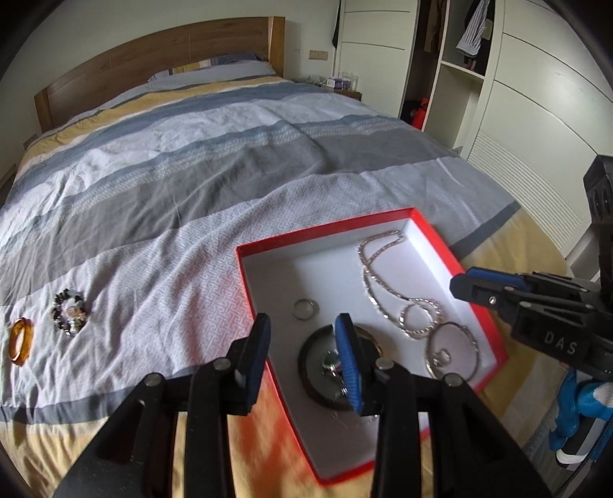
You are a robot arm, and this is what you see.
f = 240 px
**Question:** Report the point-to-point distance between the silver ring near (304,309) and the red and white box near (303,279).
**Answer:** roughly 3.1 cm

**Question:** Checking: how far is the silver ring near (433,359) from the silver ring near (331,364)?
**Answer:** roughly 10.3 cm

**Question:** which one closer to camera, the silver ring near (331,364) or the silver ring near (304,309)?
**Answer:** the silver ring near (331,364)

